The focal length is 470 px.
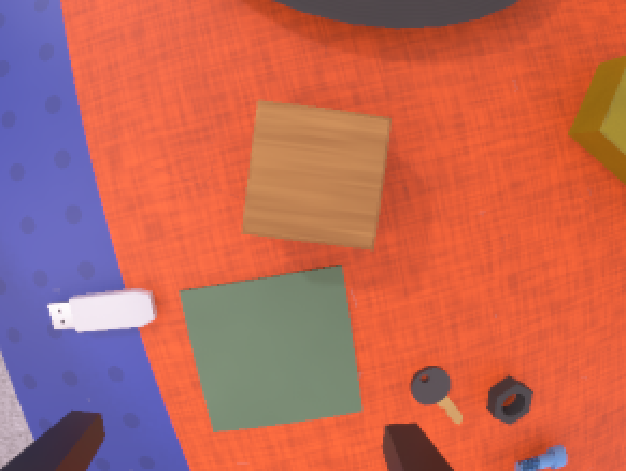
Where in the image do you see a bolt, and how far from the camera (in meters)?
(543,459), 0.206 meters

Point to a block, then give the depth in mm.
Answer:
[317, 175], 146 mm

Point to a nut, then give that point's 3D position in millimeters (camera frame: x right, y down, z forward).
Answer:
[515, 405], at (99, 82, 205)

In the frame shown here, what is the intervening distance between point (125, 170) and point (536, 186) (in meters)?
0.179

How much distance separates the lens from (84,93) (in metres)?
0.179

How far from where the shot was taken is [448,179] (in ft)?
0.630

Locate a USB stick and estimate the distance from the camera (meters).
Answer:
[104,310], 0.185 meters

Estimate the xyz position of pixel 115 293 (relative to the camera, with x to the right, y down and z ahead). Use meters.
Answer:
(-0.083, 0.025, 0.185)

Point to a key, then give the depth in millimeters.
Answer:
(435, 390), 202 millimeters

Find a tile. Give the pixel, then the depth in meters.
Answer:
(274,349), 0.196 meters

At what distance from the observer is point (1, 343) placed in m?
0.194

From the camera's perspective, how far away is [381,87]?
185mm

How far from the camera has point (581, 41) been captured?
186 mm

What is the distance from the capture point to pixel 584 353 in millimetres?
208

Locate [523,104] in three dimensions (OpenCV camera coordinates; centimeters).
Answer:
(9.4, -5.7, 18.9)

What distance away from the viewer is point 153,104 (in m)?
0.182

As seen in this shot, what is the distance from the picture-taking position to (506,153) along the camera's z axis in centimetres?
19.2
